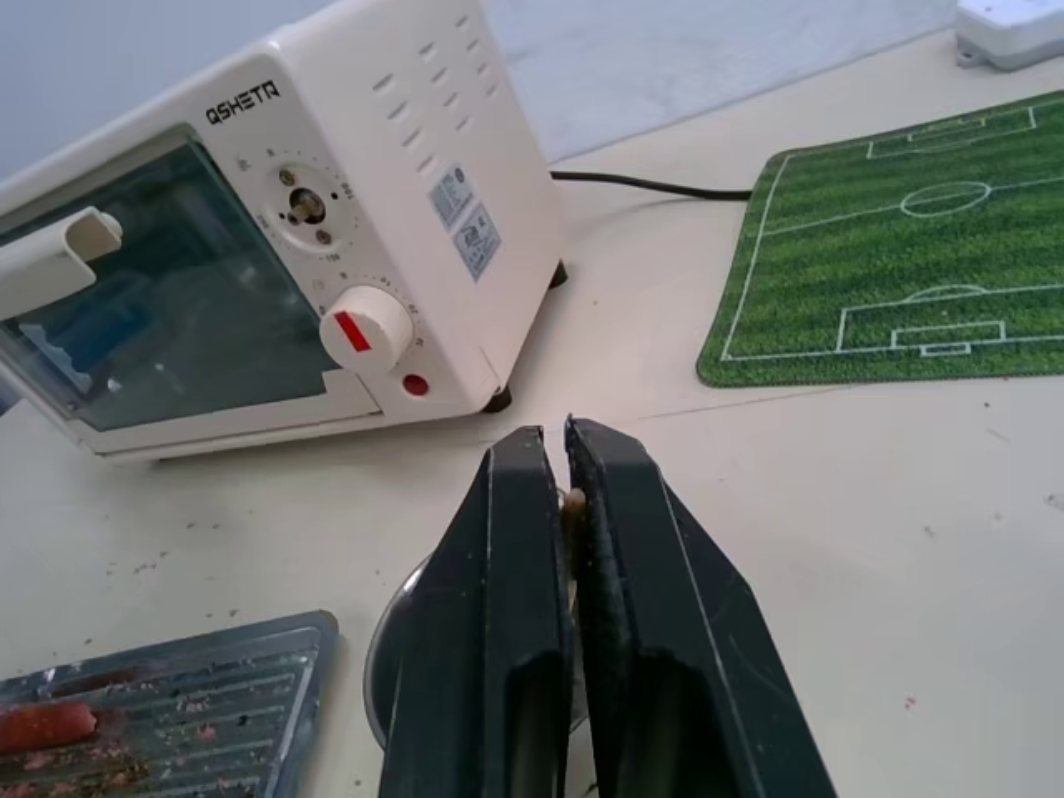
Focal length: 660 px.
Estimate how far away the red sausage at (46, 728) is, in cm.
30.6
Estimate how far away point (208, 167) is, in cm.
28.8
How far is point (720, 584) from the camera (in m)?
0.065
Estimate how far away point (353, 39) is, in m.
0.282
